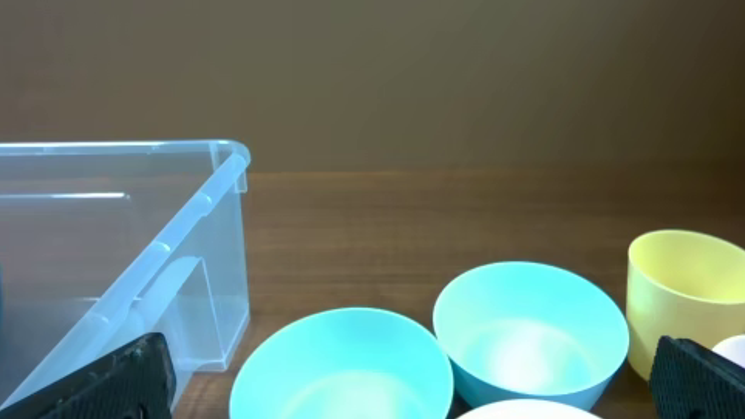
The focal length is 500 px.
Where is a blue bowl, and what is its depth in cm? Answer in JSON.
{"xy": [342, 391], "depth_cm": 31.7}
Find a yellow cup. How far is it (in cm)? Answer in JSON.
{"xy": [699, 280], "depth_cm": 33.8}
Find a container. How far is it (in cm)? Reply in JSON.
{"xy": [108, 217], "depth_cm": 35.6}
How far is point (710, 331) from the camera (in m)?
0.283
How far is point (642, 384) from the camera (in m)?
0.326
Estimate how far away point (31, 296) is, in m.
0.382
